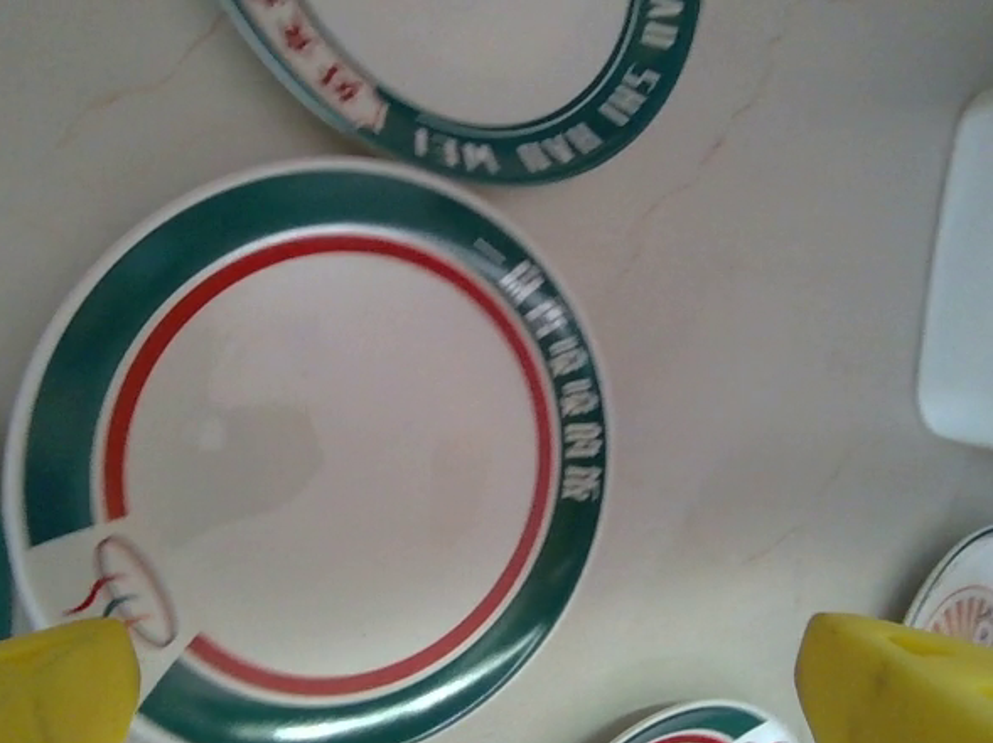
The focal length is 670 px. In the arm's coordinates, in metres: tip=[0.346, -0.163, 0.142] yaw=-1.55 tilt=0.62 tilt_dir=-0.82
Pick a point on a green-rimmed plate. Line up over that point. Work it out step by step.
Green-rimmed plate: at (321, 457)
Spot straight below the gripper: (277, 503)
Error right in the image ≈ 0.014 m
Error up in the image ≈ 0.013 m
Image right, in the arm's axes = (cos(yaw), sin(yaw)) = (cos(-1.55), sin(-1.55)) = (0.021, -1.000)
Image up, in the arm's axes = (-sin(yaw), cos(yaw)) = (1.000, 0.021)
Move = error right × image right + error up × image up = 0.014 × (0.021, -1.000) + 0.013 × (1.000, 0.021) = (0.013, -0.014) m
New position = tip + move = (0.346, -0.163) + (0.013, -0.014) = (0.359, -0.177) m
Distance to move = √(0.013² + (-0.014)²) = 0.019 m
Already lined up (within 0.02 m)? 0.019 < 0.02, so yes
